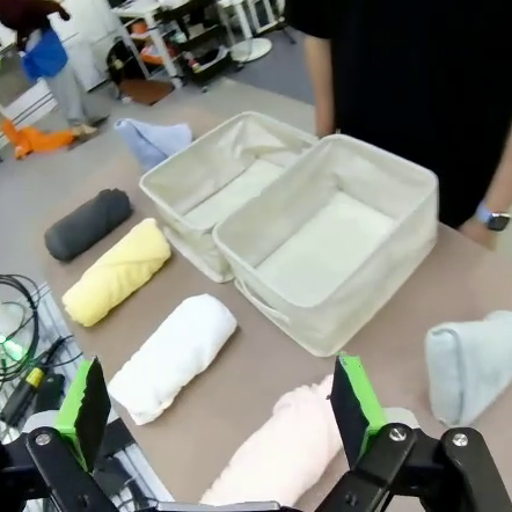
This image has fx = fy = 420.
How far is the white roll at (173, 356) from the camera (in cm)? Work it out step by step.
Actual span ≈ 20.6 cm
Edges: (124, 407), (223, 305)
Span in the image = √((223 - 124)² + (407 - 305)²) = 142 px
Depth = focal length × actual span / span in the image = 420 × 20.6 / 142 = 60.9 cm
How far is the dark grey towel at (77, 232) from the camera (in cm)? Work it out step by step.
Actual span ≈ 21.3 cm
Edges: (49, 252), (128, 197)
Span in the image = √((128 - 49)² + (252 - 197)²) = 96 px
Depth = focal length × actual span / span in the image = 420 × 21.3 / 96 = 93.2 cm
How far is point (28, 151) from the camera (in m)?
3.467
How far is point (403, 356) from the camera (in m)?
0.536
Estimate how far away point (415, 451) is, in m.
0.092
